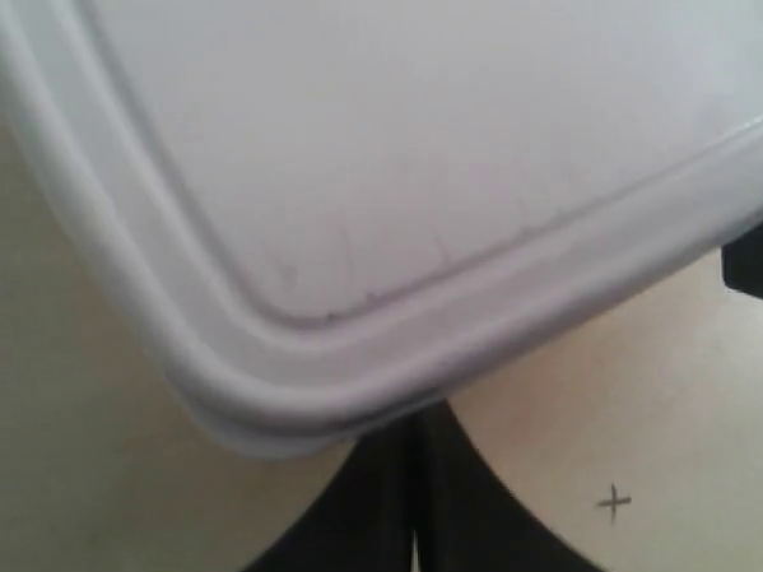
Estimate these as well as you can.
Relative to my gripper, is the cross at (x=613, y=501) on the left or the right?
right
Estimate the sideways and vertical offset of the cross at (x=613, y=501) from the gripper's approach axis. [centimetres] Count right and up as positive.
5.3, -4.2
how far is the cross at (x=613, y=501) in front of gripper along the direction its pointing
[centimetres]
3.5
